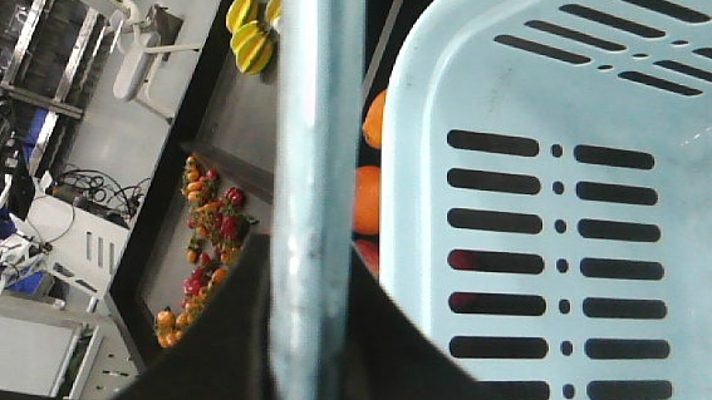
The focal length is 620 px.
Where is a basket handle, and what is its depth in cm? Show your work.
Position in the image: (318, 70)
Endpoints: (276, 142), (358, 146)
Size in the image = √((358 - 276)² + (146 - 142)²) = 82 px
Physical size ≈ 1.1 cm
Depth = focal length · physical size / size in the image = 620 · 1.1 / 82 = 8.3 cm
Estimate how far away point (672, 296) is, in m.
0.274
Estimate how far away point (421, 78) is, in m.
0.250
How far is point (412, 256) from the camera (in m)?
0.246
